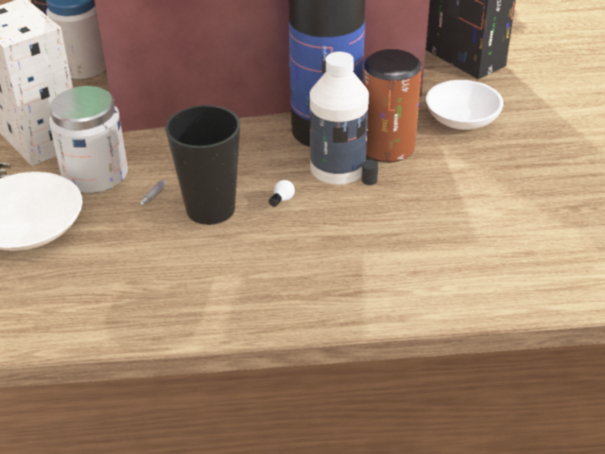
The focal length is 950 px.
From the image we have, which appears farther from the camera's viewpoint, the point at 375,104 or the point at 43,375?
the point at 375,104

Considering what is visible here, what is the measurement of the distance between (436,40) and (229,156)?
450 mm

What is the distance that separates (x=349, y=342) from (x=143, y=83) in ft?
1.462

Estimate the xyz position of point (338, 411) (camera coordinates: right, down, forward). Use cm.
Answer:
(6.4, 32.7, 169.2)

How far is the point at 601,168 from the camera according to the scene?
44.82 inches

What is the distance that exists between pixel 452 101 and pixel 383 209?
0.769 ft

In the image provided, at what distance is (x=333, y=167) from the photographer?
1.107m

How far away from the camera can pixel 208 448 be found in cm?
163.5

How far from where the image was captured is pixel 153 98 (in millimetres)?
1187

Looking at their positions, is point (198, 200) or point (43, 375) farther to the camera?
point (198, 200)

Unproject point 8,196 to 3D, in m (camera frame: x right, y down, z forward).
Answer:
(-0.338, -0.035, 1.092)

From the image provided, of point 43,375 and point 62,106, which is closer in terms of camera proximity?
point 43,375

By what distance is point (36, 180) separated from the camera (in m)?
1.099

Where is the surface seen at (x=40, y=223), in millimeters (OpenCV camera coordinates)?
(-295, -4, 1067)

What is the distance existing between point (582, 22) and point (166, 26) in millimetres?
641

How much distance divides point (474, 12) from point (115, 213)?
0.533 m

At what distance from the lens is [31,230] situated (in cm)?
105.9

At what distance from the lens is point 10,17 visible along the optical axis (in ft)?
3.610

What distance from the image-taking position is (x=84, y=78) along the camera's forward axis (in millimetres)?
1297

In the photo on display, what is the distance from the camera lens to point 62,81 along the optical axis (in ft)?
3.679

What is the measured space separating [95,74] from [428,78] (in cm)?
45.4
